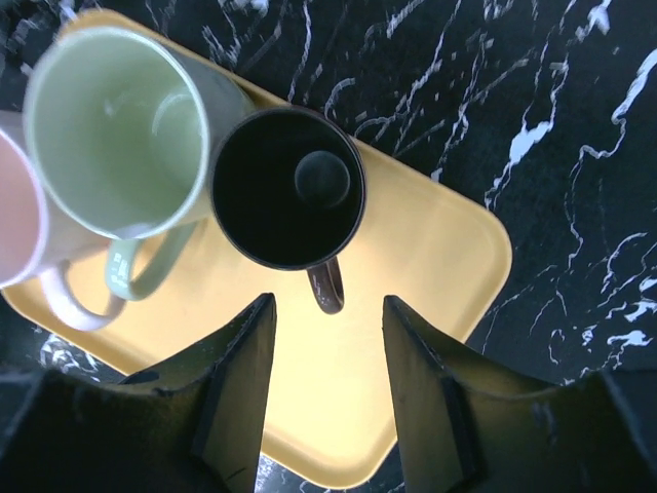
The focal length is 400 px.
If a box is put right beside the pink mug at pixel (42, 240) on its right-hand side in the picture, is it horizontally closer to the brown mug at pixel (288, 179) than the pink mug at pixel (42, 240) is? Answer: yes
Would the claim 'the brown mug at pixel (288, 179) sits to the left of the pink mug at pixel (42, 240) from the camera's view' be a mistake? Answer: yes
